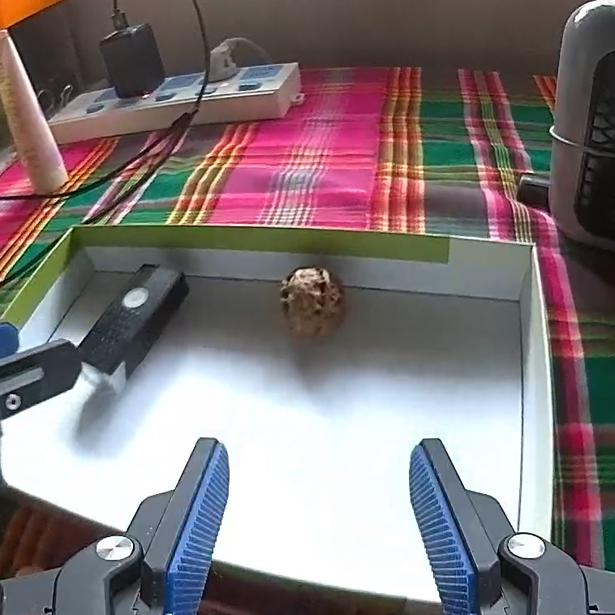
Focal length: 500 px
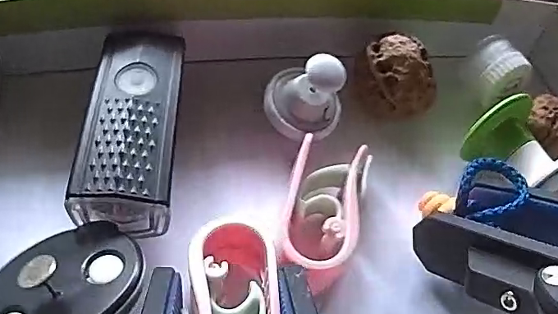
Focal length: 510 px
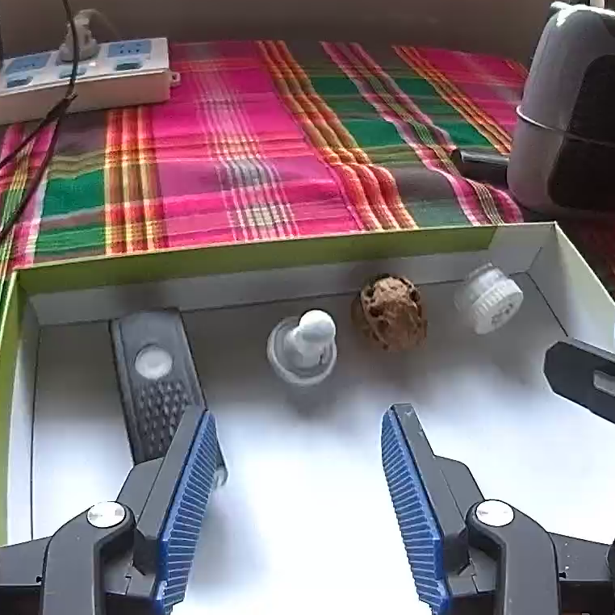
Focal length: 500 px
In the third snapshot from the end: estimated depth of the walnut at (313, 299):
8.0 inches.
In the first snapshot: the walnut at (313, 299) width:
1.1 inches.
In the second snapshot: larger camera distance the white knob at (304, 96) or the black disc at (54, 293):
The white knob.
